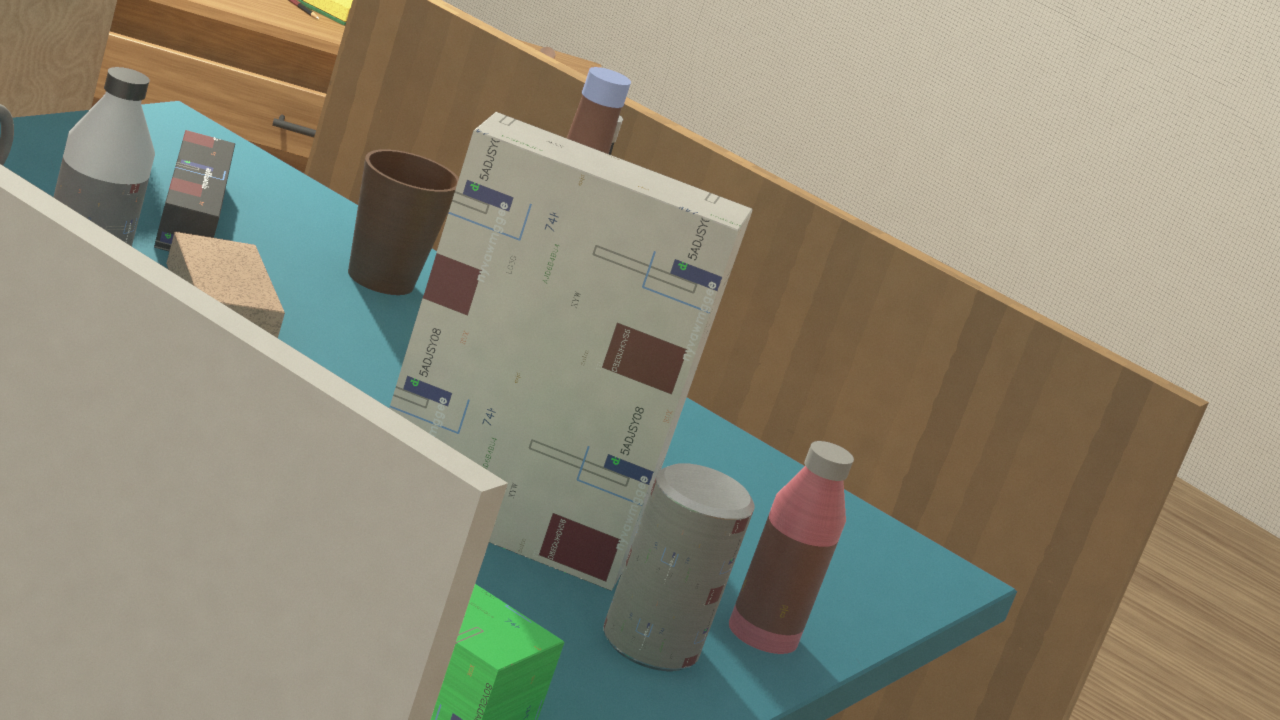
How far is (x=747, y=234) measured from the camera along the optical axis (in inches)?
88.88

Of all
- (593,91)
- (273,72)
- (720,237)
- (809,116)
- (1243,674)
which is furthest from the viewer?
(809,116)

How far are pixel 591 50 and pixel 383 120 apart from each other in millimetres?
3311

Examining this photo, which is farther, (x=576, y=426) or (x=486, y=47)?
(x=486, y=47)

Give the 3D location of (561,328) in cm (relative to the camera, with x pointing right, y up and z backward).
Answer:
(-5.1, 2.1, -164.8)

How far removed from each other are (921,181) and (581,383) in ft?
11.829

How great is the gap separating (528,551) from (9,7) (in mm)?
850

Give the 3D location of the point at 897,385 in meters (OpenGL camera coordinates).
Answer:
(0.225, -0.022, -2.196)

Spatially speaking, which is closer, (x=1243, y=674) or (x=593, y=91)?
(x=593, y=91)

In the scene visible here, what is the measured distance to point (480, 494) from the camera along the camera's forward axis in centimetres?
113.4

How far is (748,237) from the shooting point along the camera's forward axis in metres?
2.257

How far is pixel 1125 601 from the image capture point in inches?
167.39

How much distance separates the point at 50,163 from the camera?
6.816ft

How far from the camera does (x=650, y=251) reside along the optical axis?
5.307 feet

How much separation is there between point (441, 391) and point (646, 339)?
0.148m

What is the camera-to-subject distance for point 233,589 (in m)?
1.229

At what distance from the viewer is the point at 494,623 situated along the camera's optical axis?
1.455 meters

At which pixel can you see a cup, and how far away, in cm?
[398, 219], 201.3 cm
